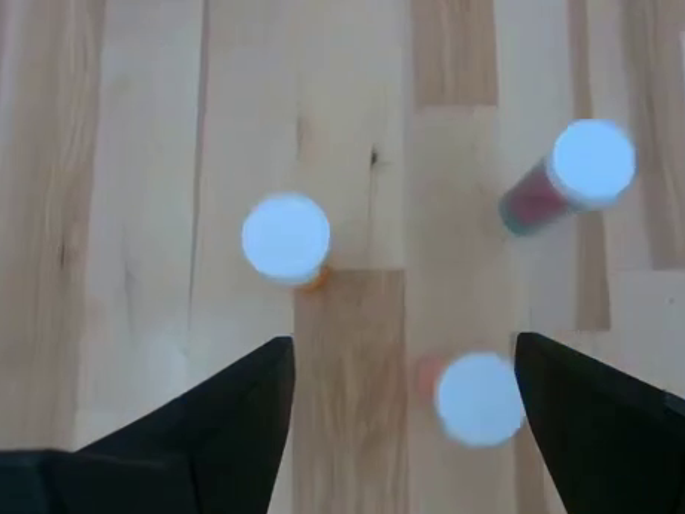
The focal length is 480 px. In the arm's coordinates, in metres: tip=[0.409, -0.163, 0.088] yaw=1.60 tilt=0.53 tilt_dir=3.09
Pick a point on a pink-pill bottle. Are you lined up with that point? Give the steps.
Pink-pill bottle: pixel (580, 179)
Spot straight below the gripper: (374, 358)
Offset right in the picture ≈ 0.059 m
Offset up in the picture ≈ 0.052 m
Picture right, in the arm's axes = (cos(yaw), sin(yaw)) = (cos(1.60), sin(1.60)) = (-0.029, 1.000)
Picture up, in the arm's axes = (-sin(yaw), cos(yaw)) = (-1.000, -0.029)
Move = offset right × picture right + offset up × picture up = 0.059 × (-0.029, 1.000) + 0.052 × (-1.000, -0.029) = (-0.054, 0.057) m
New position = tip + move = (0.409, -0.163) + (-0.054, 0.057) = (0.355, -0.106) m
Length of the move = √((-0.054)² + 0.057²) = 0.079 m
Lined up (within 0.02 m)? 0.079 ≥ 0.02, so no
